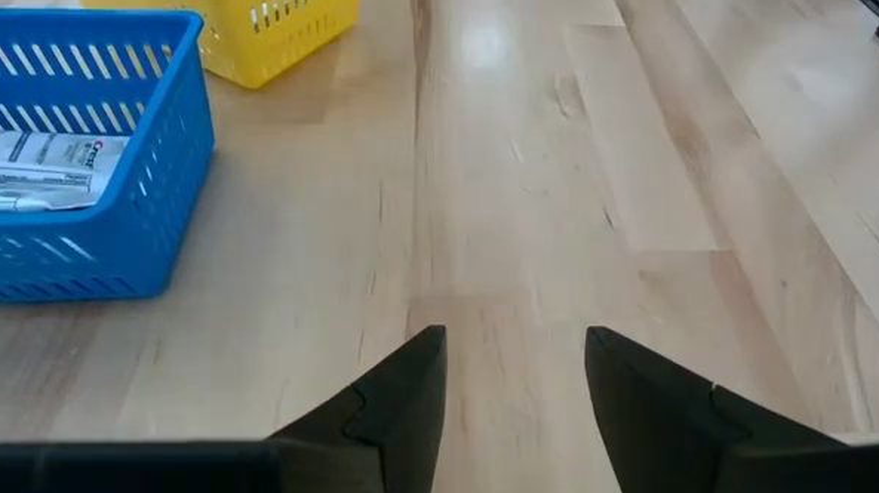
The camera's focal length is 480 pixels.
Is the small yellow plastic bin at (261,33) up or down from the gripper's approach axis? up
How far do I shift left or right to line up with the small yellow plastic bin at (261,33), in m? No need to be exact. 0.12 metres to the left
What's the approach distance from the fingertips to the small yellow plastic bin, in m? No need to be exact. roughly 0.16 metres
